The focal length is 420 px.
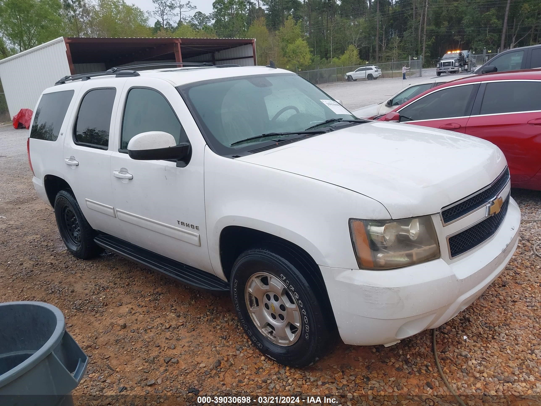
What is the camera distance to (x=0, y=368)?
90.2 inches

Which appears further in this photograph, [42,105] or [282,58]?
[282,58]

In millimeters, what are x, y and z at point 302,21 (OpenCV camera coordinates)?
(6045, -34043, 79625)

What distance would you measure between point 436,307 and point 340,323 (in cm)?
52

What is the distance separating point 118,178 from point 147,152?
97 cm

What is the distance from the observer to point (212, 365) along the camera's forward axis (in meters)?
2.92

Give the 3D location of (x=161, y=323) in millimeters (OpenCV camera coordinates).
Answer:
(-900, 995, 3510)

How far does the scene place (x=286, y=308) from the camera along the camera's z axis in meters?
2.67

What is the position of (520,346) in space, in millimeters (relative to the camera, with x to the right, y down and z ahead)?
(1661, 951, 2818)

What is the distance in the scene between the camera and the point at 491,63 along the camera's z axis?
1017cm

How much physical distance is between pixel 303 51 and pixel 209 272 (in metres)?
52.5

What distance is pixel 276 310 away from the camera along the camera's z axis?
2.77 metres

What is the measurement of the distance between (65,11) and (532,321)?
54898mm

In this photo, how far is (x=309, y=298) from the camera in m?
2.44

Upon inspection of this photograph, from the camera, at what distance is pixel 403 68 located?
3750 centimetres

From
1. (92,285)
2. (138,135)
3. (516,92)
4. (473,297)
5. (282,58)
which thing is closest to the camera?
(473,297)

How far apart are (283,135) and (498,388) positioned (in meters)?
2.13

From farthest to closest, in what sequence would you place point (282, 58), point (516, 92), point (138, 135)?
1. point (282, 58)
2. point (516, 92)
3. point (138, 135)

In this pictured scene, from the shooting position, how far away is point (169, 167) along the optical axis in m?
3.16

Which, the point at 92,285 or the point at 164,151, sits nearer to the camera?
the point at 164,151

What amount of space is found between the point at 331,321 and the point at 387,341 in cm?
34

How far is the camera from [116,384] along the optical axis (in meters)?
2.86
